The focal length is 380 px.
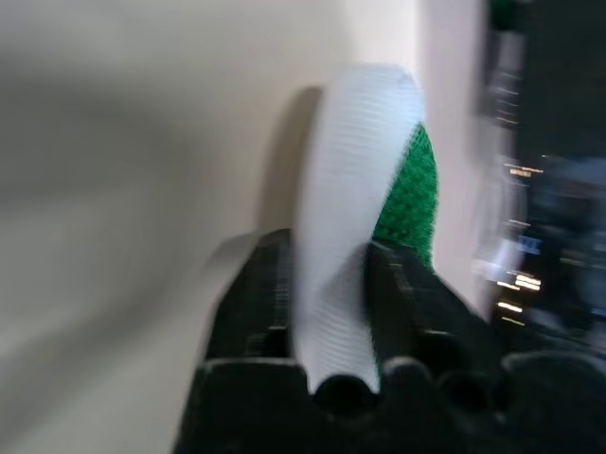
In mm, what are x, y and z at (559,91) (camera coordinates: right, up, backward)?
(158, 82, -223)

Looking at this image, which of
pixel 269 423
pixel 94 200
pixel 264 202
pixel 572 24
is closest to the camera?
pixel 269 423

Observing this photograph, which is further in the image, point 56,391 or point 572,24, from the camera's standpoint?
point 572,24

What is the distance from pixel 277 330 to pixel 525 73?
9.68 inches

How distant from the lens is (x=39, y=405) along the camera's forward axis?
7.4cm

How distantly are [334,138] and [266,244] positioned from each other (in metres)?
0.03

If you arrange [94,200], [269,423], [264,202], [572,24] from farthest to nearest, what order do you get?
[572,24] > [264,202] > [94,200] > [269,423]

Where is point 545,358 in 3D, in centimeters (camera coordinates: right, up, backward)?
(4.2, -2.2, -6.2)

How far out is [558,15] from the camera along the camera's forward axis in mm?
213

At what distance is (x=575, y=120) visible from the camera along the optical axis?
0.22 metres

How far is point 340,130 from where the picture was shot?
9.3cm

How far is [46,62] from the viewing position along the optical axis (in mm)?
64

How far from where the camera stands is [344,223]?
91 millimetres

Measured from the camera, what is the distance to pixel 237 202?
0.310ft

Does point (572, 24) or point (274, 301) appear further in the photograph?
point (572, 24)

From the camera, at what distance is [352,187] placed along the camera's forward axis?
9.2cm

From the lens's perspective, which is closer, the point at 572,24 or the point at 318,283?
the point at 318,283

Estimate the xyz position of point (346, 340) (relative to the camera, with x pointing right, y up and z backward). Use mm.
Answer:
(12, -29, -96)

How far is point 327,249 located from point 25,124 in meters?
0.07

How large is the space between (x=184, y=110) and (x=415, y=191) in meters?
0.07

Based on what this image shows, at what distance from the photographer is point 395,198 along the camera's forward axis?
10.3cm

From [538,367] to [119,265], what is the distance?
80 millimetres

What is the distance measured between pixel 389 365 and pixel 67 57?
0.08 m
